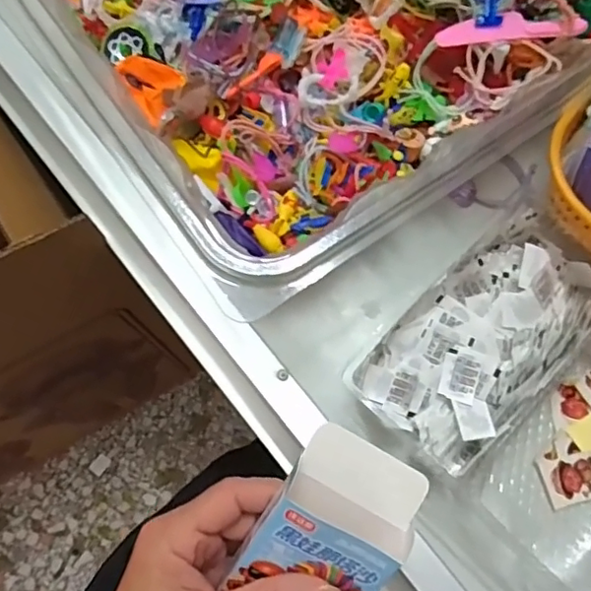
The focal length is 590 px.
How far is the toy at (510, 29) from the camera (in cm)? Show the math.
Opposite edges: (435, 34), (586, 22)
Physical size ~ 10.2 cm
Size in the image = sqrt((586 - 435)**2 + (34 - 22)**2) = 151 px
Distance from the camera = focal length * physical size / size in the image = 590 * 10.2 / 151 = 39.9 cm
